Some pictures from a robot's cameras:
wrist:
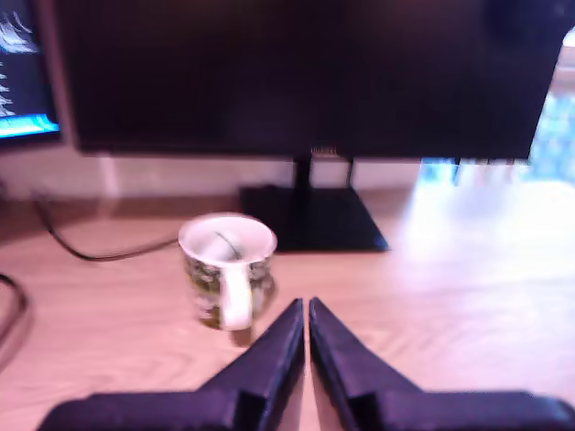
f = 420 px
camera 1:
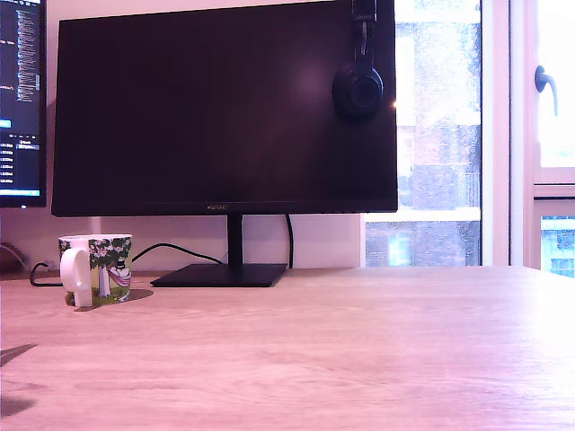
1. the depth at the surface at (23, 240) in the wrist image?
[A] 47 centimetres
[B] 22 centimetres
A
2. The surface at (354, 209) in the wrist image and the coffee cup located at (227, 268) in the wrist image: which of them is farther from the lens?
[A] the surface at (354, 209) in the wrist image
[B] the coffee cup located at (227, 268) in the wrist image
A
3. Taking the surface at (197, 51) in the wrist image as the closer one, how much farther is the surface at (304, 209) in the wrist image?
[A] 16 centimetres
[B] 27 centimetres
A
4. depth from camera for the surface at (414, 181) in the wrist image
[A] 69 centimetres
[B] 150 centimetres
A
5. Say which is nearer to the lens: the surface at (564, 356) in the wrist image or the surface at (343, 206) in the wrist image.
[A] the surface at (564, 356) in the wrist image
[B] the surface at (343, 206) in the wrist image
A
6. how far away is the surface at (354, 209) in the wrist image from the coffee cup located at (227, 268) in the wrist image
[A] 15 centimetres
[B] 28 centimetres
B
